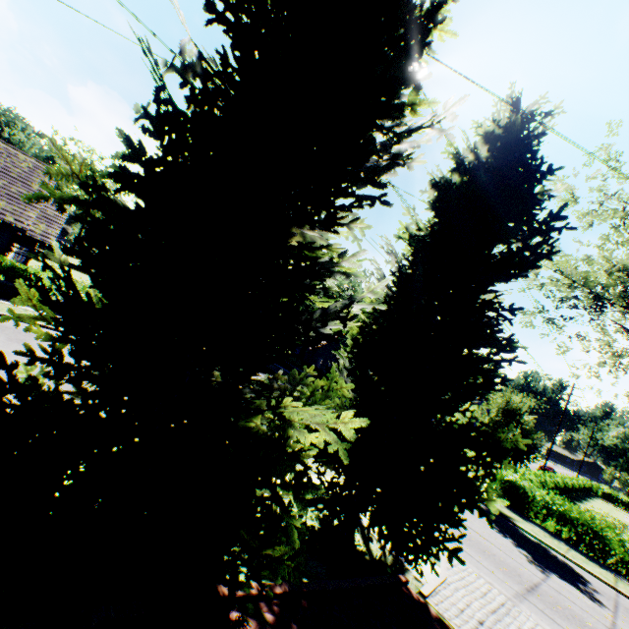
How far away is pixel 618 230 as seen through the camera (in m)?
20.2

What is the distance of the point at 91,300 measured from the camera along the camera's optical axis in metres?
3.40

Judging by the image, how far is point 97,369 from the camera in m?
4.42

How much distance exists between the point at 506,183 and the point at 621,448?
88851 mm

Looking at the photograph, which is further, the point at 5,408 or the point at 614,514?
the point at 614,514

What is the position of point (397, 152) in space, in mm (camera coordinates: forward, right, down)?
(4855, 1282, -2496)

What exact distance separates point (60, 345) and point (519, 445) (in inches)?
326

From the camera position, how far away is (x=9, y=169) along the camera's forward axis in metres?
19.0

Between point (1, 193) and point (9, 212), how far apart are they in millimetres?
1484

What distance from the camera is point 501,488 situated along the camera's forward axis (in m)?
19.3

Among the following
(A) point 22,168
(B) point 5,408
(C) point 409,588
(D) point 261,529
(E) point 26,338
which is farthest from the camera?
(A) point 22,168

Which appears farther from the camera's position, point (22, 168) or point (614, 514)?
point (614, 514)

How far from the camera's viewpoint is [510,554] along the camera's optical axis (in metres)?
11.8

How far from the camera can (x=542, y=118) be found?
26.7ft

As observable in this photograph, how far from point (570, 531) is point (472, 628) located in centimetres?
1576

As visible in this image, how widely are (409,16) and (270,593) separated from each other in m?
7.79

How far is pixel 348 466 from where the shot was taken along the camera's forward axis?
20.9ft

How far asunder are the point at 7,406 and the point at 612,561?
87.6 feet

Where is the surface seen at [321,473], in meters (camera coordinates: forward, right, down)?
(7.62, 0.18, 3.85)

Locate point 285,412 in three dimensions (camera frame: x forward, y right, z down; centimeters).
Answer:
(441, -41, 137)

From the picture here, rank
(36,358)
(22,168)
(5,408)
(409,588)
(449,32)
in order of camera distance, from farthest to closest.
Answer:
(22,168) > (409,588) > (449,32) > (36,358) > (5,408)

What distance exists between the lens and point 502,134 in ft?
26.6

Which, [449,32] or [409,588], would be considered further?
[409,588]
